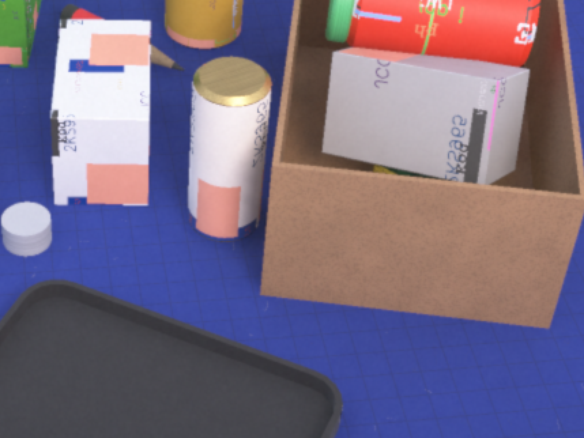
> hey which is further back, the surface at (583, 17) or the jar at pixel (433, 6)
The surface at (583, 17) is further.
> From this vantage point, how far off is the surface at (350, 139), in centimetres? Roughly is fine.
It's about 101cm away.
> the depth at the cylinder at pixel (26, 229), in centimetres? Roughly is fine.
Somewhere near 97cm.
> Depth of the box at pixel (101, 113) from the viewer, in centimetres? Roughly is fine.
Depth: 97cm.
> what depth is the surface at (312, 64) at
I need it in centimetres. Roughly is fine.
It's 117cm away.
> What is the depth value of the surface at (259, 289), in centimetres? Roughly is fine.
Looks like 97cm.
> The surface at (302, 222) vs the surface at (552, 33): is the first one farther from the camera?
Nope.
